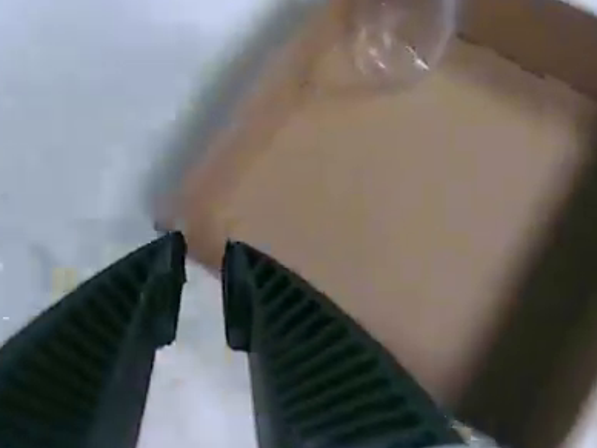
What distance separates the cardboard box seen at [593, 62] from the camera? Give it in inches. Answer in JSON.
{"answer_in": 12.0}
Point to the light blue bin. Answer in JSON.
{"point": null}
